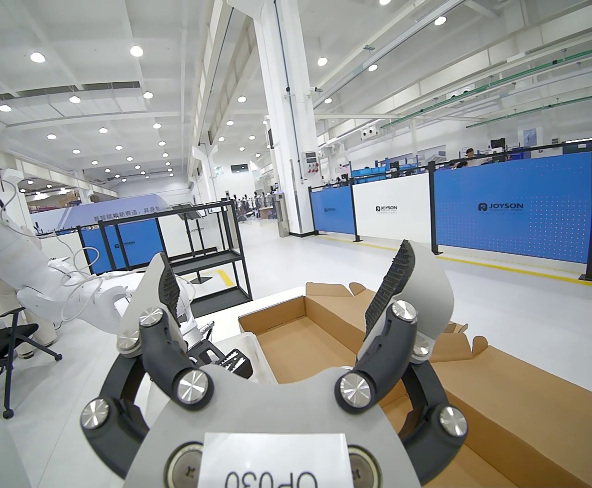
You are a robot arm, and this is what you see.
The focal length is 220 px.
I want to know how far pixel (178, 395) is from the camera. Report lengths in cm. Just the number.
5.4
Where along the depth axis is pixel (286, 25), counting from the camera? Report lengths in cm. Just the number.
253.7
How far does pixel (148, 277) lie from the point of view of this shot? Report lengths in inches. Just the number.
4.0
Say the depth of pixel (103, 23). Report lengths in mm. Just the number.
2627
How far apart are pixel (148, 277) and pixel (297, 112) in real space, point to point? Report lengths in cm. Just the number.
319.3
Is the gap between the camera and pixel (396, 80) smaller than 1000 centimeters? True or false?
True.
